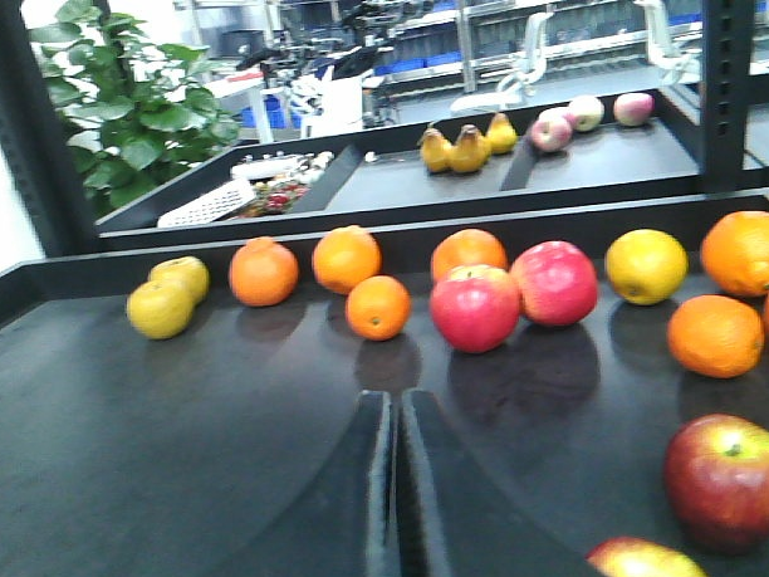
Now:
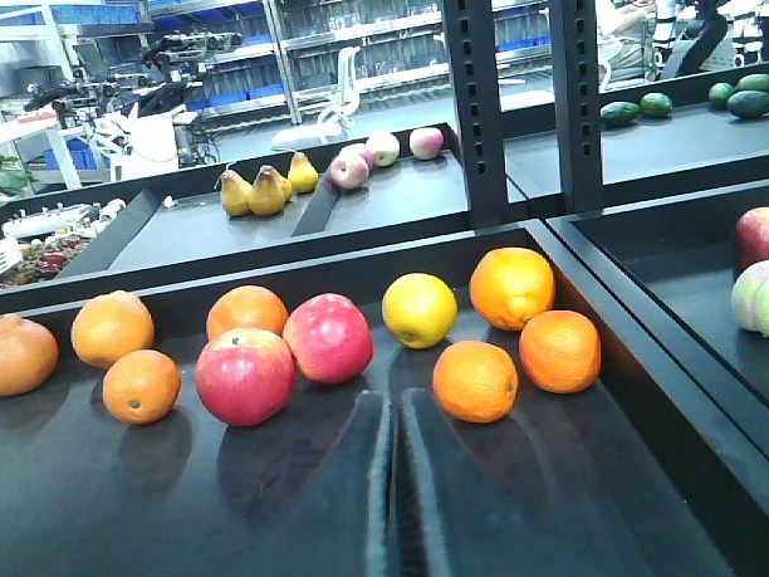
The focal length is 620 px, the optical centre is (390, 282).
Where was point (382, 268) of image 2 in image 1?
[600, 225]
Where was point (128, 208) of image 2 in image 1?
[338, 159]
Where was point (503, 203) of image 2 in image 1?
[738, 169]
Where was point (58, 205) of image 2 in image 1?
[278, 153]
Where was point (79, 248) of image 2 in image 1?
[298, 191]
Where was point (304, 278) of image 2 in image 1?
[521, 228]
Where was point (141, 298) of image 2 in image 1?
[372, 234]
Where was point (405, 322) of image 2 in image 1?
[632, 275]
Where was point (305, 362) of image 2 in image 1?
[532, 302]
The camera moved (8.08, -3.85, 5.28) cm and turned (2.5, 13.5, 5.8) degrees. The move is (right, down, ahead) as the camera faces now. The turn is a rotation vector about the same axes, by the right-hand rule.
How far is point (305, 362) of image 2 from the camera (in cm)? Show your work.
Same point in image 1: (532, 302)
Lens distortion: small
Corrected for the turn = (532, 302) rotated by (-2.5, -13.5, -5.8) degrees = (386, 322)
Disparity in x = 386 - 305 = 81 px
Pixels from centre = 386 - 390 = -4 px
Depth = (focal length × move right - pixels from centre × move ahead) / disparity = (620 × 8.08 - (-4) × 5.28) / 81 = (5009.6 - (-21.12)) / 81 = 5030.72 / 81 = 62.1 cm
